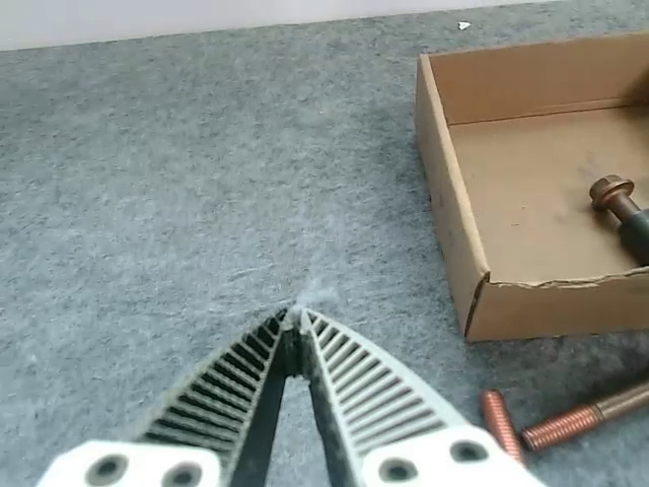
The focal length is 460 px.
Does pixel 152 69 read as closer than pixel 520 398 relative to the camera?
No

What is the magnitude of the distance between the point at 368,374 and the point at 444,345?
11.5 cm

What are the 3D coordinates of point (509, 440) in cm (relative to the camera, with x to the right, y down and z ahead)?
(6.8, 7.3, 17.0)

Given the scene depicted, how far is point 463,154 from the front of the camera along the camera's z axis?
278 mm

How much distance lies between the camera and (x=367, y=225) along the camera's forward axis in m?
0.256

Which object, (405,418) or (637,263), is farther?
(637,263)

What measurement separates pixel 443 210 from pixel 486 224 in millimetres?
35

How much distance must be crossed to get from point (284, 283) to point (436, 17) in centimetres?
29.2

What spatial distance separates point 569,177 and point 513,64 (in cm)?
7.4

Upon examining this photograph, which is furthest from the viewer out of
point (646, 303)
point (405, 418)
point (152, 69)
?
point (152, 69)

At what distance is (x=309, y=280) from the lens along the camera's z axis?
23.7 cm

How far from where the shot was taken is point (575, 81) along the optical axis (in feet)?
0.913

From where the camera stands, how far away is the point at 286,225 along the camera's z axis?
10.37 inches

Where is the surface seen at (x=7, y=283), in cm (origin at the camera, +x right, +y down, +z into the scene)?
(-18.2, 2.3, 26.2)

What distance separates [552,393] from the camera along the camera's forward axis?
18.6 cm

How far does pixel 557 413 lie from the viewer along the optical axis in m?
0.180

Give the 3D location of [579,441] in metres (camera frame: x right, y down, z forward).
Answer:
(0.097, 0.075, 0.174)

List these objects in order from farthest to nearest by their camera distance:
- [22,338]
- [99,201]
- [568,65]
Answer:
1. [99,201]
2. [568,65]
3. [22,338]

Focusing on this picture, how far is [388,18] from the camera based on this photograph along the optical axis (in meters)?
0.406

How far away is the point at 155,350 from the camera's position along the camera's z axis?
22.2 cm

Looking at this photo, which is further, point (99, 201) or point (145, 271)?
point (99, 201)

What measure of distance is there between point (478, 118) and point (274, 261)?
0.530 ft

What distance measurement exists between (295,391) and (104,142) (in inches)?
9.78
